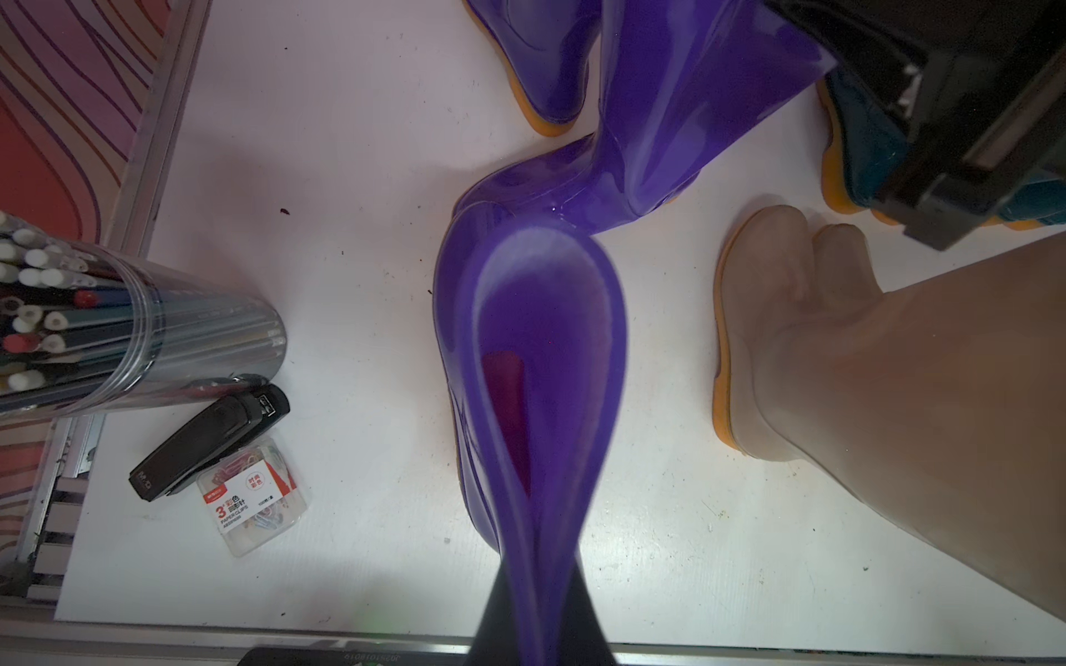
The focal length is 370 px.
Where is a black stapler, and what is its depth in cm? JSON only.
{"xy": [214, 438], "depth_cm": 27.6}
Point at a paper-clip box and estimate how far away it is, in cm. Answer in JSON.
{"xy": [253, 495], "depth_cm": 29.2}
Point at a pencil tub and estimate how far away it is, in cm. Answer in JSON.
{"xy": [116, 334], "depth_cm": 17.4}
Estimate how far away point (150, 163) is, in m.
0.344
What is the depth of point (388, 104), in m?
0.367
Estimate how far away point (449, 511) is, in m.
0.337
